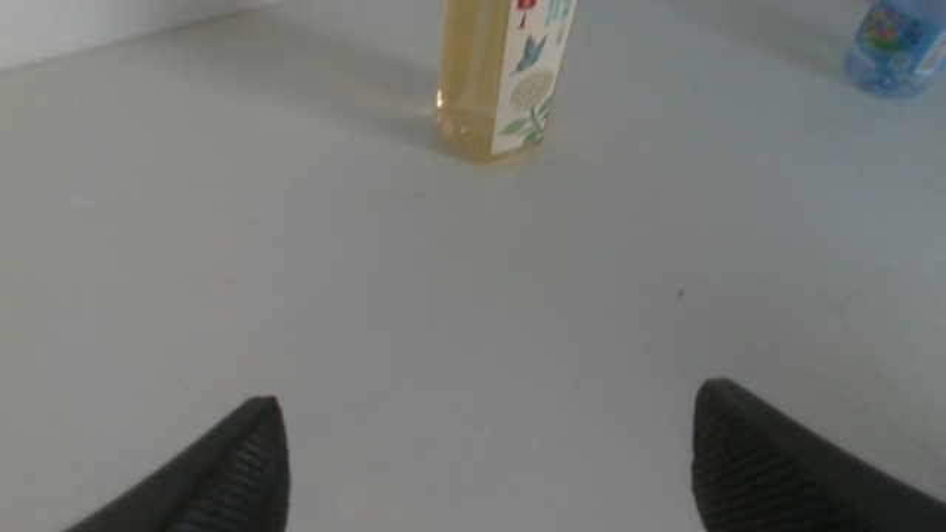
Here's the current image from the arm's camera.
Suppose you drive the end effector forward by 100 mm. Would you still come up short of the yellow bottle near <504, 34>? Yep
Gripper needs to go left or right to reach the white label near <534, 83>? Right
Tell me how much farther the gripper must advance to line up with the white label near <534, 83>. 30.2 cm
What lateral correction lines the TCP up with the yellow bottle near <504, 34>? 1.3 cm right
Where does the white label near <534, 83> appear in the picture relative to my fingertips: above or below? Above
